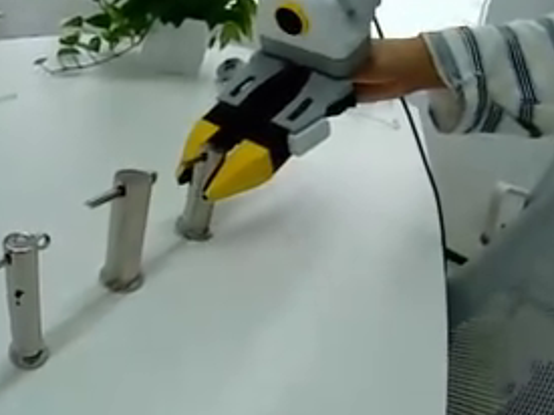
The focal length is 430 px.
1. quick check: pixel (407, 45) or pixel (335, 401) closer to cam? Tell me briefly.
That's pixel (335, 401).
2. Is pixel (77, 144) in front of pixel (418, 393), as seen from the camera? (yes/no)
No.
3. Tell me the distance from the viewpoint to pixel (107, 339). Tell me briefly.
I'd say 0.187 metres.
4. From this vantage point, how far off is pixel (250, 71)? Tell me briefly.
It's roughly 0.319 metres from the lens.
5. How far from pixel (107, 339) is pixel (418, 393)? Tell me briefly.
Somewhere around 0.175 metres.
6. What's the distance from my viewpoint to pixel (63, 117)? Tell me briefly.
It's 0.460 metres away.
